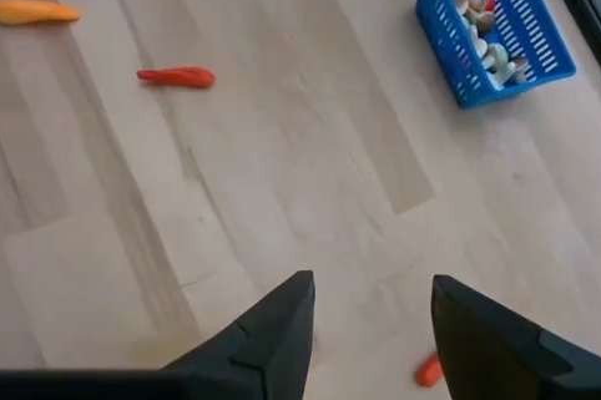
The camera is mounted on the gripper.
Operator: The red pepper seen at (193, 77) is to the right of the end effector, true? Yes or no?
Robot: no
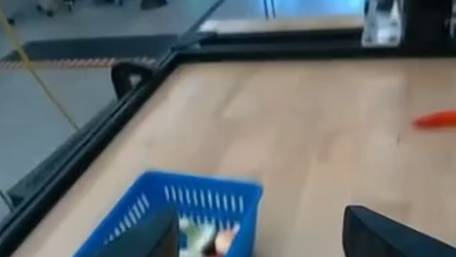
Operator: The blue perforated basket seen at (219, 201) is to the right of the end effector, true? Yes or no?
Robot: no
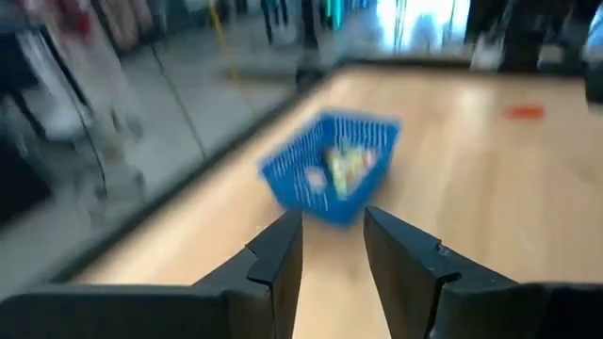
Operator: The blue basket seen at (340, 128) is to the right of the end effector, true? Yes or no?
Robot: yes
